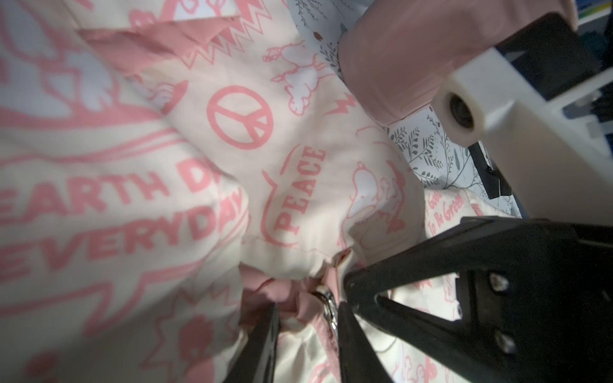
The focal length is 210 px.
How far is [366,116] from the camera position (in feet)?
0.417

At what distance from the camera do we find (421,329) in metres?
0.097

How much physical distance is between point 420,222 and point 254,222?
10.0 centimetres

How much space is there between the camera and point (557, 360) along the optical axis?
0.067 meters

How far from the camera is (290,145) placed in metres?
0.111

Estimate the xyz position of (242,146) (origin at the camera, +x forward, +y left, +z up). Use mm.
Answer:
(101, 30, 19)

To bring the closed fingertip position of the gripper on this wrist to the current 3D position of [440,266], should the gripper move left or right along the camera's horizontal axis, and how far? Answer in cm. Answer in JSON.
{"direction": "right", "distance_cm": 5.6}

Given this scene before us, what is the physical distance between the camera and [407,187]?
125 mm

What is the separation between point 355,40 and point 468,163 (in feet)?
0.871

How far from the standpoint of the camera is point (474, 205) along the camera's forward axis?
245mm

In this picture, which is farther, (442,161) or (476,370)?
(442,161)

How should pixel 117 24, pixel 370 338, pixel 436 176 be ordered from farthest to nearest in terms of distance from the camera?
pixel 436 176 → pixel 370 338 → pixel 117 24

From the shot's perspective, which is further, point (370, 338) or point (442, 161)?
point (442, 161)

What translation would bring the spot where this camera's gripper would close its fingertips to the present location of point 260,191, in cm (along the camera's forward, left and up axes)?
(0.5, 2.1, 5.0)

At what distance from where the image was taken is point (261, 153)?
105 millimetres

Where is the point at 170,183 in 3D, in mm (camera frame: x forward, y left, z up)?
(60, 38, 2)

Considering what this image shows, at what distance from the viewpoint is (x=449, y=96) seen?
95mm

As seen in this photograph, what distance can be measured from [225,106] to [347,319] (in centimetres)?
10.0

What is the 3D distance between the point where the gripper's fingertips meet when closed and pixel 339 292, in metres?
0.020

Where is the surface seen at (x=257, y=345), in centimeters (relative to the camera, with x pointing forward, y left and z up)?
(7.0, 1.6, -4.7)

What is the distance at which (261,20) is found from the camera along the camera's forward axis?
11.7 cm

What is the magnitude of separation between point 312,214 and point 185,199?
0.050 m

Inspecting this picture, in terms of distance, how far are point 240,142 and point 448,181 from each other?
0.843 feet

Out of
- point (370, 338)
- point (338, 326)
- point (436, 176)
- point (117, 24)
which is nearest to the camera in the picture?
point (117, 24)

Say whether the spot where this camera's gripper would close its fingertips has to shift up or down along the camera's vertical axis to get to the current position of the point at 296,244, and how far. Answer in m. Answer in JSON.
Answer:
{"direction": "up", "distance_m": 0.028}

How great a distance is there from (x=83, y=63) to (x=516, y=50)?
0.132 metres
